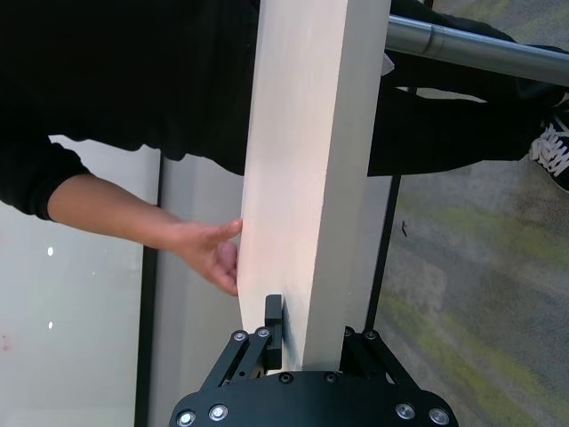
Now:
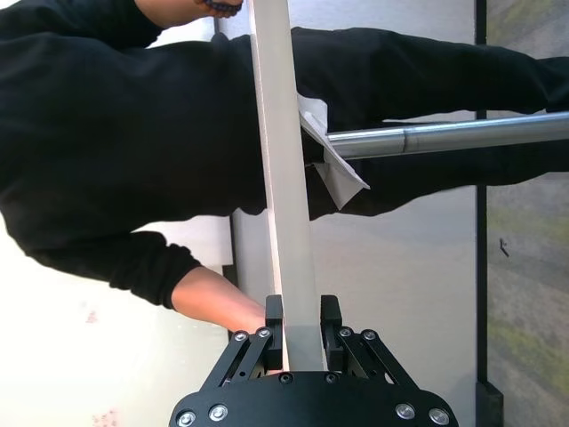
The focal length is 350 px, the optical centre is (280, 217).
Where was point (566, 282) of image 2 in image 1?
[442, 260]
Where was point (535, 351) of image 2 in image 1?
[410, 317]
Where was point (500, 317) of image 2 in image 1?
[390, 287]
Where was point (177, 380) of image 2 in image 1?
[82, 310]
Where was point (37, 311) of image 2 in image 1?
out of view
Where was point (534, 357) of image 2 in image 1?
[408, 321]
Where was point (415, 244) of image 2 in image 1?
hidden
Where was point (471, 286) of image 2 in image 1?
[373, 260]
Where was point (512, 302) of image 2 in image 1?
[401, 276]
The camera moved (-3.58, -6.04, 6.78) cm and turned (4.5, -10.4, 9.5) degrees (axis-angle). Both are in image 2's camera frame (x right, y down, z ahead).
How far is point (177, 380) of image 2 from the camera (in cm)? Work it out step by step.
In image 1: (82, 310)
Lens distortion: small
Without the rotation = (82, 310) rotated by (-4.5, 10.4, -9.5) degrees = (173, 357)
Parallax in y = 357 − 380 = -23 px
Pixels from centre = 357 − 217 = 140 px
Depth = (focal length × move down − pixels from centre × move ahead) ÷ parallax = (350 × (-6.04) − 140 × 6.78) ÷ (-23) = (-2114 − 949.2) ÷ (-23) = -3063.2 ÷ (-23) = 133.2 cm
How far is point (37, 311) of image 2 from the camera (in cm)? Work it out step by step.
In image 1: out of view, so can't triangulate
Estimated depth ≈ 127.8 cm
